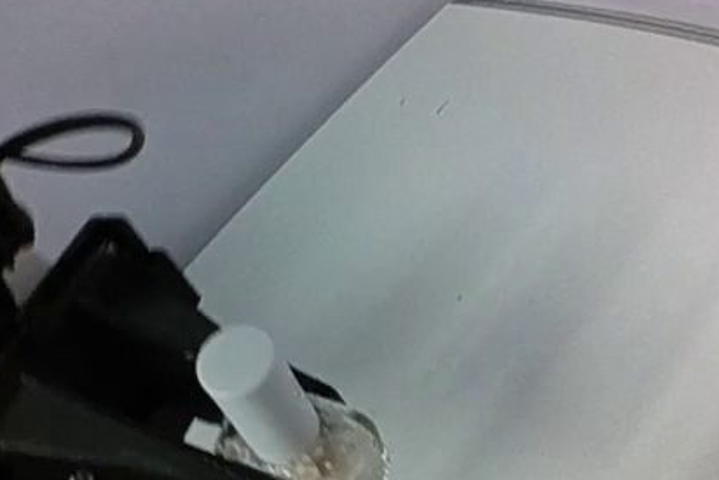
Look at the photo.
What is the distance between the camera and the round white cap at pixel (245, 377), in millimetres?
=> 107 mm
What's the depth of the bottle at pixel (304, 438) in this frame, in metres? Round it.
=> 0.12 m
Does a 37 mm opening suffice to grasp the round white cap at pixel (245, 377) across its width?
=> yes
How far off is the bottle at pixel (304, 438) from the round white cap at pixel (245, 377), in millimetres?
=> 23 mm
